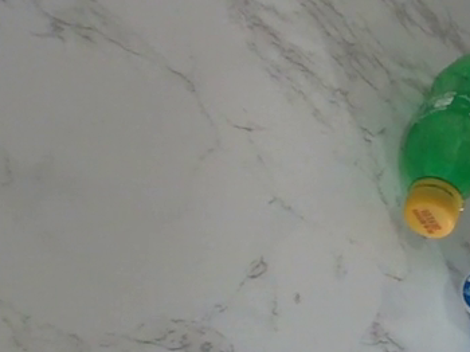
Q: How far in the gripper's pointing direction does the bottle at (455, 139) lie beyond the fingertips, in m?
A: 0.206m
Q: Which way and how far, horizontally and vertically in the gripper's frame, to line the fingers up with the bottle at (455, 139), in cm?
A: right by 12.4cm; down by 10.1cm
